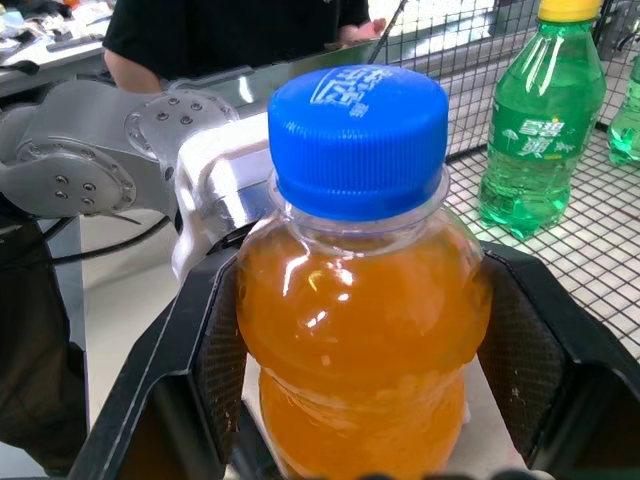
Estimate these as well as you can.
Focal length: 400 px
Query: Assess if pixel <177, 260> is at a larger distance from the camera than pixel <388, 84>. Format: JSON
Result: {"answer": true}
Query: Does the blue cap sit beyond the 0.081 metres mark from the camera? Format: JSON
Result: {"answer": false}
